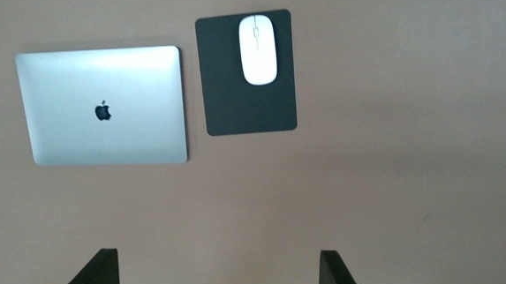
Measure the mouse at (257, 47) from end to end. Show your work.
Physical size: about 11.7 cm
Opposite edges: (254, 15), (261, 85)
Size in pixels = sqrt((261 - 254)^2 + (85 - 15)^2) = 70 px
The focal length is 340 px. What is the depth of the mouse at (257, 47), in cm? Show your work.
Distance from the camera = focal length * physical size / size in pixels = 340 * 11.7 / 70 = 56.8 cm
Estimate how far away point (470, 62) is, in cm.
57.3
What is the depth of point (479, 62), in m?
0.57
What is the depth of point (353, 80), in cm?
59.3
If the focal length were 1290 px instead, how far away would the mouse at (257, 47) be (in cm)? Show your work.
Distance from the camera = focal length * physical size / size in pixels = 1290 * 11.7 / 70 = 215.6 cm
